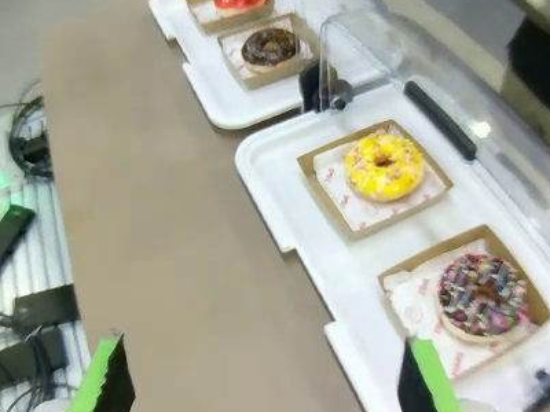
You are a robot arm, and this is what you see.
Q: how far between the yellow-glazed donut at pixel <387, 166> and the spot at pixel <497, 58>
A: 1668mm
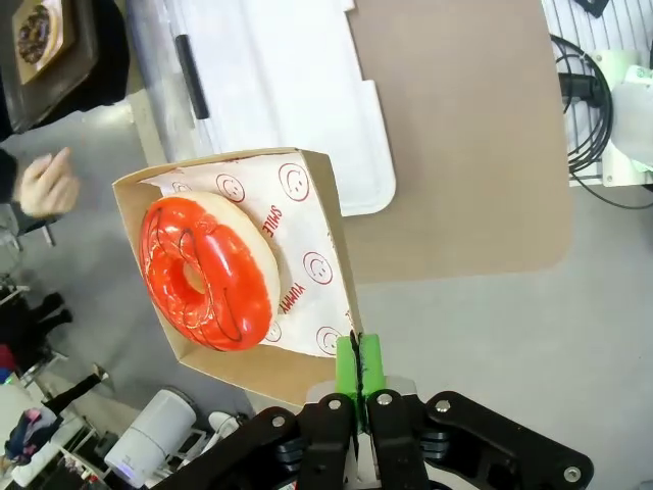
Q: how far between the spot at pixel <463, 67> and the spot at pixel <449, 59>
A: 21mm
